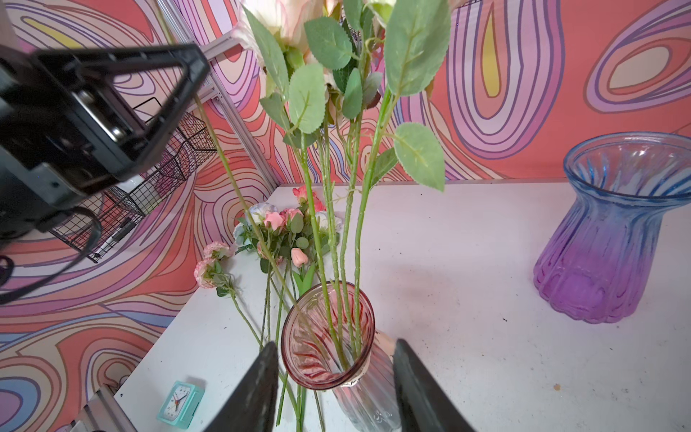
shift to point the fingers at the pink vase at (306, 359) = 0.02 m to the left and 0.15 m down
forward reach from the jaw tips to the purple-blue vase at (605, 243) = 0.15 m
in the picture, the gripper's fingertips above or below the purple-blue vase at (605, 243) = below
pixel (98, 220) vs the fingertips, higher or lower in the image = higher
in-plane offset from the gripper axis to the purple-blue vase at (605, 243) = 0.30 m to the right and 0.05 m down
